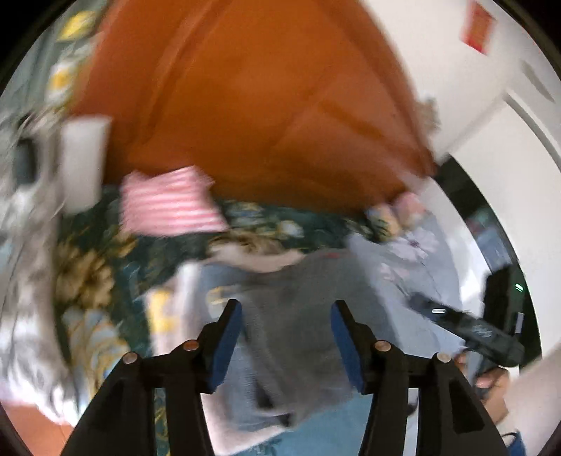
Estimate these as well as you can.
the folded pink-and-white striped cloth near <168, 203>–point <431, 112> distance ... 121.2 cm.
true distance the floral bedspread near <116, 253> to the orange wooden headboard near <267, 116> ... 36.6 cm.
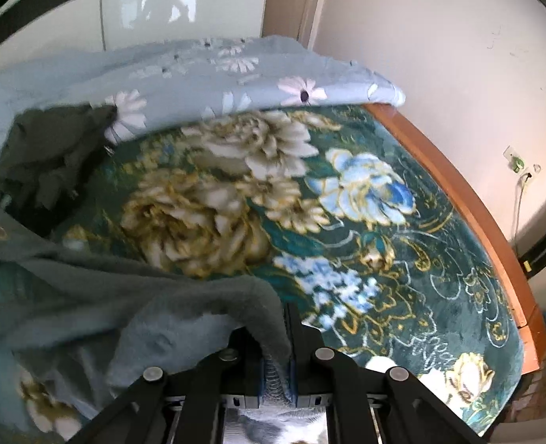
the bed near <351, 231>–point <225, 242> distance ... 17.1 cm.
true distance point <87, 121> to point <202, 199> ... 28.3 cm.
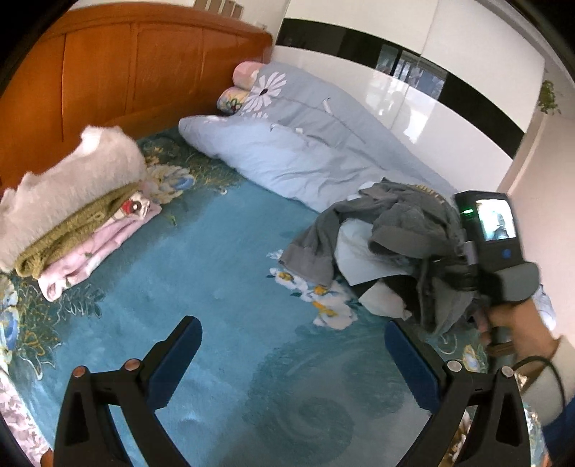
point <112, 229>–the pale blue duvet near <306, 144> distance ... 50.8 cm.
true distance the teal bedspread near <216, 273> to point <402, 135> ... 161.7 cm.
